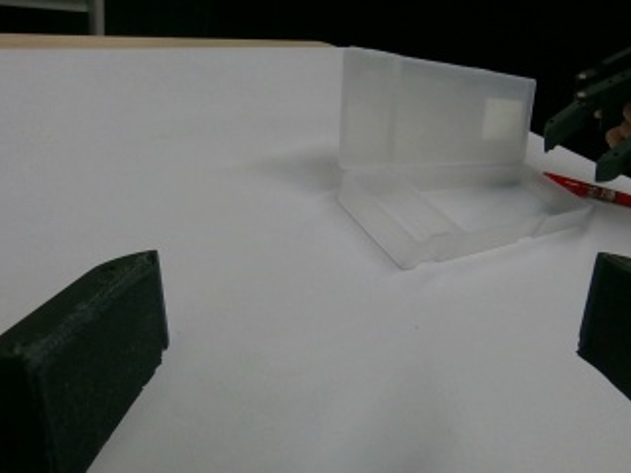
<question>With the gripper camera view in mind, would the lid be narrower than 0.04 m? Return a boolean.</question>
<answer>false</answer>
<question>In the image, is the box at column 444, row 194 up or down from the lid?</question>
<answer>down</answer>
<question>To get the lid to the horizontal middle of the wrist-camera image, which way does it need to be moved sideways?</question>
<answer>left</answer>
